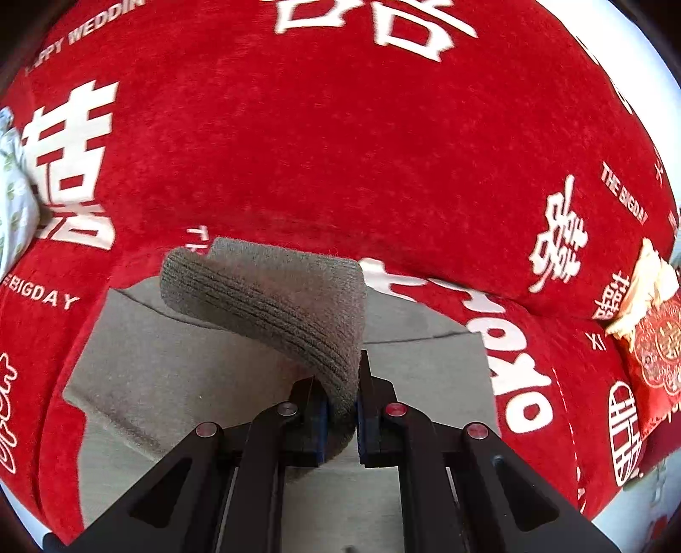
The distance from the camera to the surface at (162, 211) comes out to 273 mm.
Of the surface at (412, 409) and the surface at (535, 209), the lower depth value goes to the surface at (412, 409).
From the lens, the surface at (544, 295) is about 383 mm away.
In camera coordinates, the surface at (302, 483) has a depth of 172 mm.
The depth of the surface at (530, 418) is 254 mm.
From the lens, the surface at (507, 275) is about 347 mm away.
